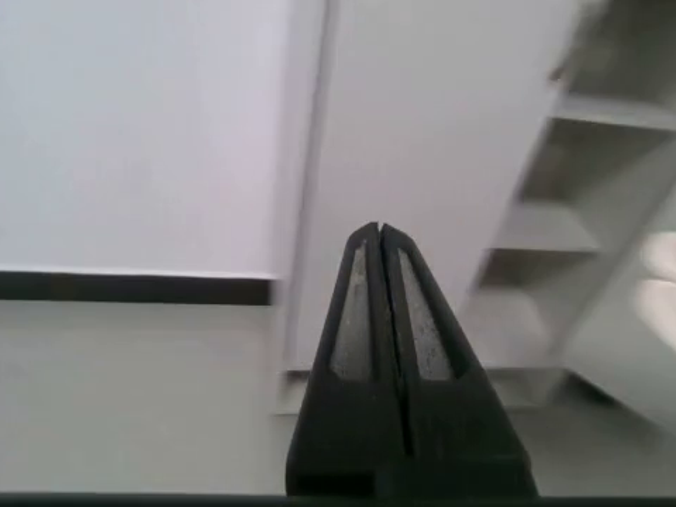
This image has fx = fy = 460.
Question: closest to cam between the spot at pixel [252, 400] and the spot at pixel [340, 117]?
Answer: The spot at pixel [340, 117]

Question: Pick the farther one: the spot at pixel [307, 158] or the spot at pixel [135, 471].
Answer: The spot at pixel [135, 471]

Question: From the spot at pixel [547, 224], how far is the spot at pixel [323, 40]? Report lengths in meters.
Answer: 0.484 m

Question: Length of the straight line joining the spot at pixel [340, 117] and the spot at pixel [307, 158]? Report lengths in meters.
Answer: 0.050 m

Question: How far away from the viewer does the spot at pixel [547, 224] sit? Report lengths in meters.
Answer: 0.702 m

